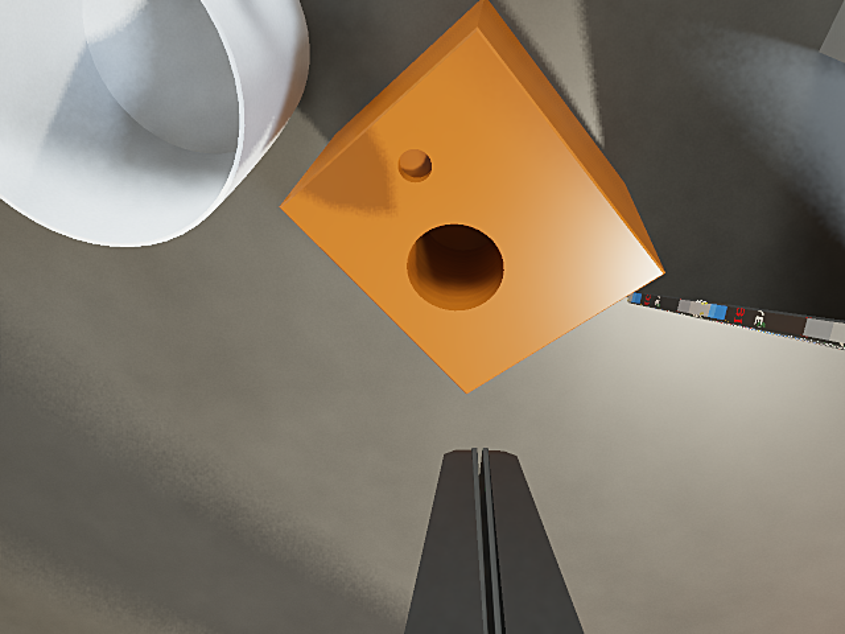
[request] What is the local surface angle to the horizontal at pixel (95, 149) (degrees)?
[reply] around 87 deg
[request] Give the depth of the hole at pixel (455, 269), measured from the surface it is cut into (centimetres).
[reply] around 3.4 centimeters
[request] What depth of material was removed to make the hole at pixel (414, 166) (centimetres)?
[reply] around 0.3 centimeters
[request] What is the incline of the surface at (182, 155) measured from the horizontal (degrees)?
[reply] around 83 deg
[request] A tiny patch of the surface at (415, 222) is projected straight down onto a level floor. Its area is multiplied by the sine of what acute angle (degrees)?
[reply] around 90 deg
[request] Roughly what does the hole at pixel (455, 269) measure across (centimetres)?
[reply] around 2.3 centimeters
